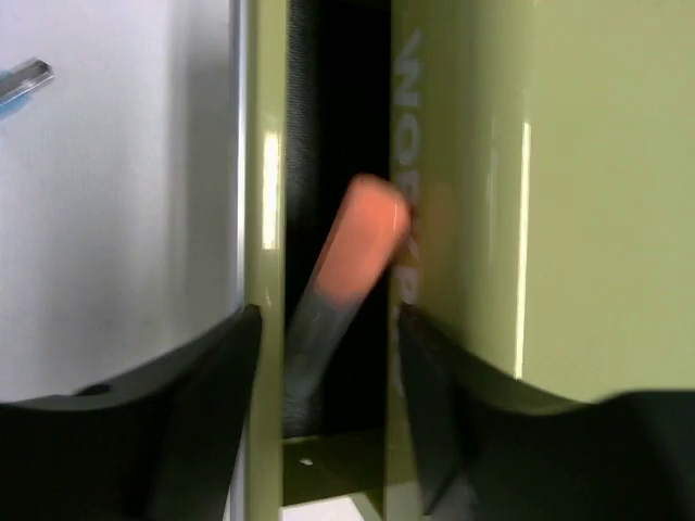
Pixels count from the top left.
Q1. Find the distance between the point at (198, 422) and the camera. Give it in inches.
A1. 3.5

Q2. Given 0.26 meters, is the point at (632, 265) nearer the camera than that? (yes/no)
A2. Yes

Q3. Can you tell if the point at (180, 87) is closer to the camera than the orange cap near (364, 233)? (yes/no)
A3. No

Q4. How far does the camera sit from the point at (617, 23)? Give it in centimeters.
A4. 11.9

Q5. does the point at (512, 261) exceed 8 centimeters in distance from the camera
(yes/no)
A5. Yes

